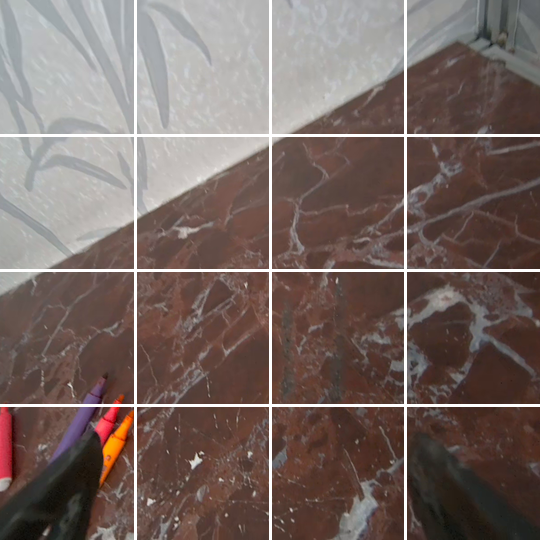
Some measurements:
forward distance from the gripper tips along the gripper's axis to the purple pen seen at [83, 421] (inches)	7
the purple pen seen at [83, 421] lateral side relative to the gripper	left
